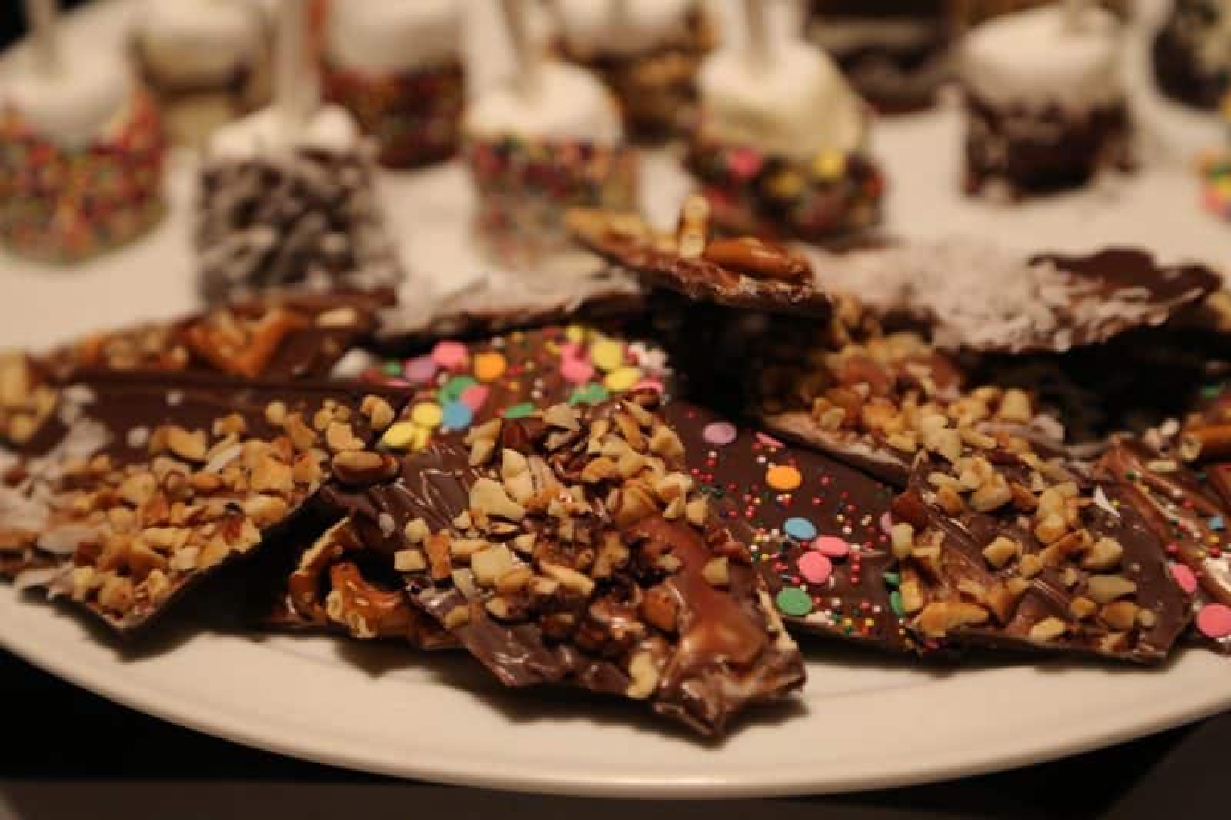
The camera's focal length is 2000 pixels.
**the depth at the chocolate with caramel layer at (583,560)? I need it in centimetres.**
29.9 cm

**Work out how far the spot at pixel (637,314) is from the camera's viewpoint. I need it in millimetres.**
347 mm

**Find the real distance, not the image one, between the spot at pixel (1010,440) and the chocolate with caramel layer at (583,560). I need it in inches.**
3.0 in

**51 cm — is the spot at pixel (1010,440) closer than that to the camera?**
yes

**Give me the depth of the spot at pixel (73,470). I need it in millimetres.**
343 mm

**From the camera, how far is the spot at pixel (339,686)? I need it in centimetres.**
31.3 cm

